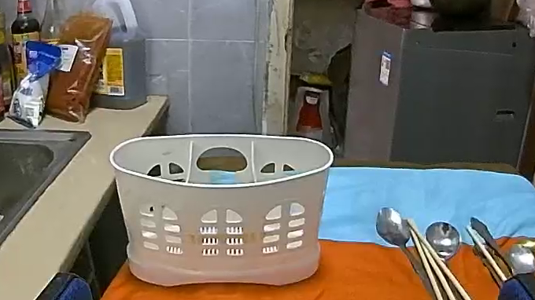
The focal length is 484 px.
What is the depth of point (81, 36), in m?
0.84
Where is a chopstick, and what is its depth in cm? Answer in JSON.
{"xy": [488, 257], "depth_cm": 50.1}
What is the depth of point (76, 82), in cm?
82.7
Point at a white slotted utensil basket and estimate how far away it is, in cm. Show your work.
Pixel: (222, 219)
Opposite edges: (123, 210), (323, 210)
Size in the image = 323 - 123 = 200 px
Real size ≈ 17.7 cm
Distance from the camera = focal length · real size / size in the image = 484 · 17.7 / 200 = 42.8 cm
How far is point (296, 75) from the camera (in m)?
2.19
